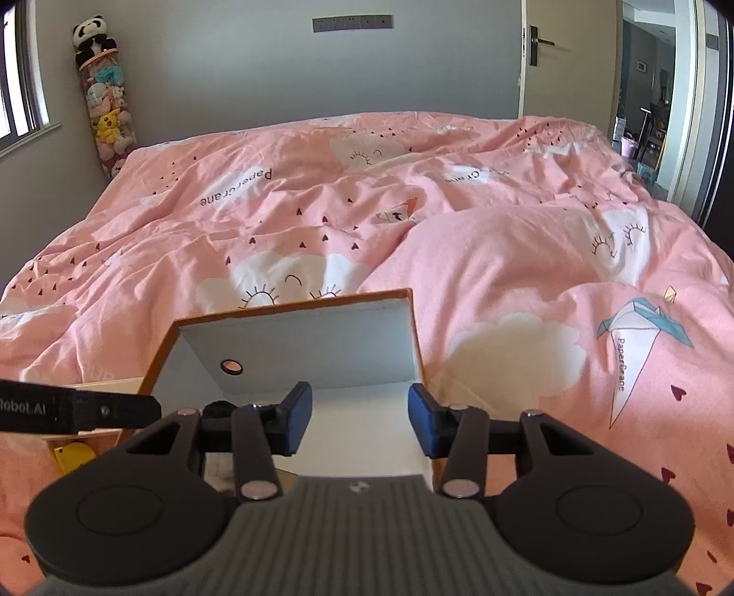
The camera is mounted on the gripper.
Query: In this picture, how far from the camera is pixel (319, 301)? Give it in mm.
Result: 274
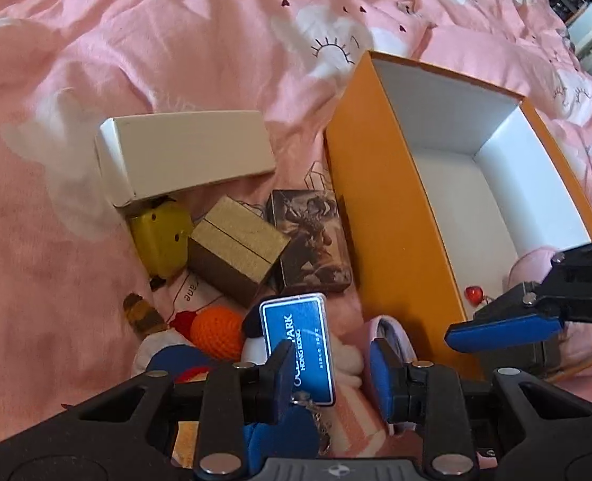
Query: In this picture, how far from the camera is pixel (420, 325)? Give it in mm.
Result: 239
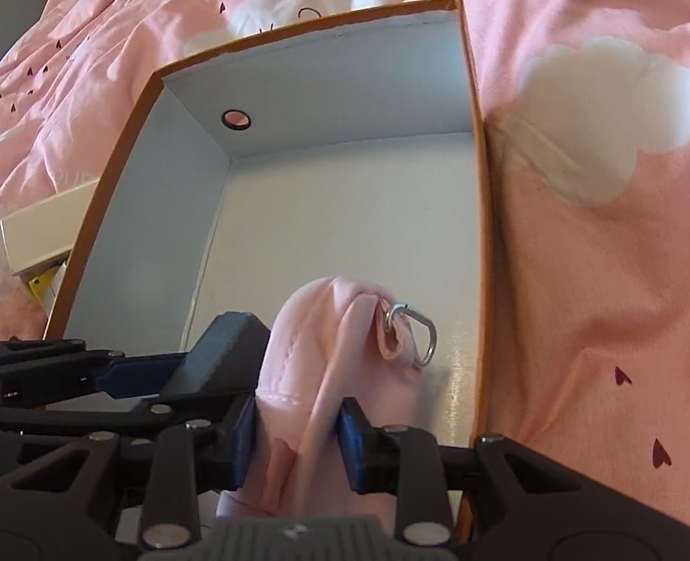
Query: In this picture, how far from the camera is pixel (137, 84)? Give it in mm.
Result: 398
